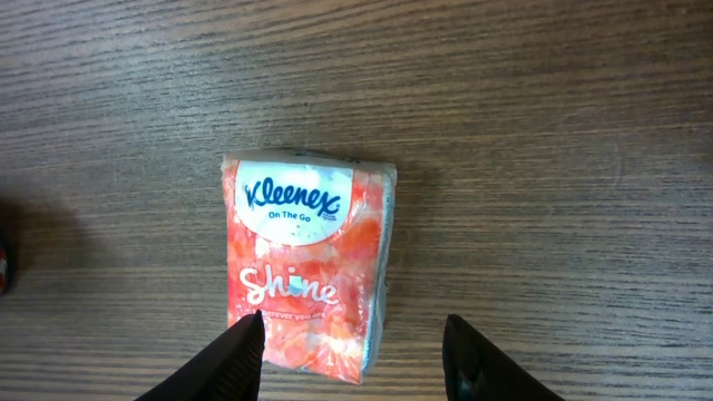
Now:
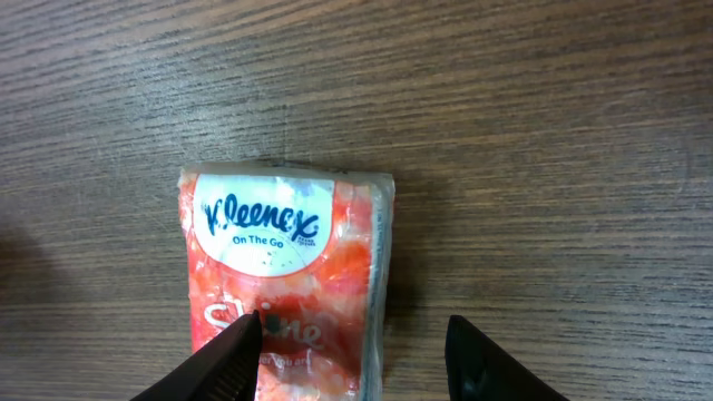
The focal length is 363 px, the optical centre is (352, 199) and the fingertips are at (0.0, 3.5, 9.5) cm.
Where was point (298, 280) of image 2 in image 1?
[319, 248]
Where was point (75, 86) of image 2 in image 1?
[114, 76]
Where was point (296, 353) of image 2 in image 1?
[314, 308]
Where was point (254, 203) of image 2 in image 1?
[287, 185]
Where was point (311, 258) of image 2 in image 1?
[332, 231]
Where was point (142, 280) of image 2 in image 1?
[171, 248]
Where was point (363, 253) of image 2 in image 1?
[375, 227]
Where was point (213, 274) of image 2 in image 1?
[249, 243]
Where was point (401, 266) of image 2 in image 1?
[398, 239]
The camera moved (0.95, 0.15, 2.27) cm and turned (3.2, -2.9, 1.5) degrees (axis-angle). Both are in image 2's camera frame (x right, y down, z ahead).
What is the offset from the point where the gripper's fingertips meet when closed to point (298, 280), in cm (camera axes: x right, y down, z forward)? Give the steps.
Same point in image 1: (319, 248)
Lens distortion: small
Without the rotation = (319, 248) rotated by (-3.2, 2.9, -1.5) degrees = (339, 269)
Shift in x = 339 - 298 = 41 px
Pixels from centre = 339 - 352 = -13 px
Depth = (focal length · move right - pixels from centre · move ahead) / shift = (363 · 0.95 - (-13) · 2.27) / 41 = (344.85 - (-29.51)) / 41 = 374.36 / 41 = 9.1 cm
Right of the camera = (x - centre x) · depth / focal length = (298 - 352) · 9.1 / 363 = -1.4 cm
Down from the camera = (y - centre y) · depth / focal length = (280 - 199) · 9.1 / 363 = 2.0 cm
From the fingertips = (right, down, depth) - fingertips = (-1.4, 2.0, 9.1) - (0.0, 3.5, 9.5) = (-1.4, -1.5, -0.4) cm
Is that point where the fingertips would close? maybe
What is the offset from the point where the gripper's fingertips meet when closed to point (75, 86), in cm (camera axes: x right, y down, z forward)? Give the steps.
Same point in image 1: (114, 76)
Lens distortion: small
Without the rotation = (114, 76) rotated by (-3.2, 2.9, -1.5) degrees = (140, 107)
Shift in x = 140 - 75 = 65 px
Pixels from centre = 140 - 352 = -212 px
Depth = (focal length · move right - pixels from centre · move ahead) / shift = (363 · 0.95 - (-212) · 2.27) / 65 = (344.85 - (-481.24)) / 65 = 826.09 / 65 = 12.7 cm
Right of the camera ≈ -9.9 cm
Down from the camera ≈ -4.0 cm
From the fingertips = (right, down, depth) - fingertips = (-9.9, -4.0, 12.7) - (0.0, 3.5, 9.5) = (-9.9, -7.5, 3.2) cm
Is that point where the fingertips would close? no
